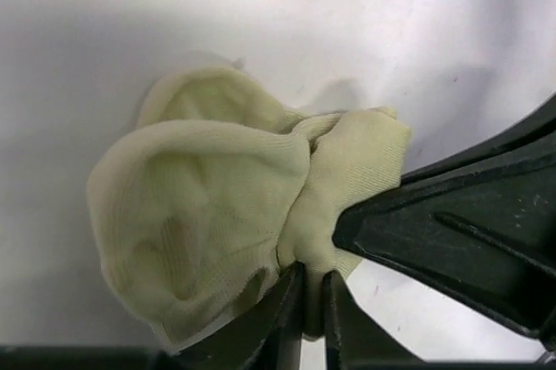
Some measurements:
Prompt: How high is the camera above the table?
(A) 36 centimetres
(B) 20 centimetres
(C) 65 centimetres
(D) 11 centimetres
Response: D

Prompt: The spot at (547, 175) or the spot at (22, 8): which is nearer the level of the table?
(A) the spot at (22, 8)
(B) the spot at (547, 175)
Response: A

